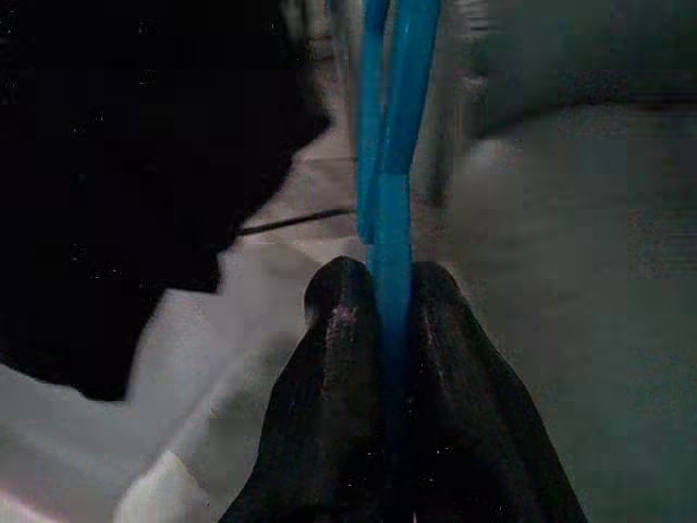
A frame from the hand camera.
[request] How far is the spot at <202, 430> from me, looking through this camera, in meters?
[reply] 0.729 m
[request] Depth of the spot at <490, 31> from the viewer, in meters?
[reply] 0.454 m
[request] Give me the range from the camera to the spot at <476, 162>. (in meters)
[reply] 0.525 m
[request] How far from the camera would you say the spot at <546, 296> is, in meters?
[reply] 0.397 m
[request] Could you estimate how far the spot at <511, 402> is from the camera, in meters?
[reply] 0.061 m
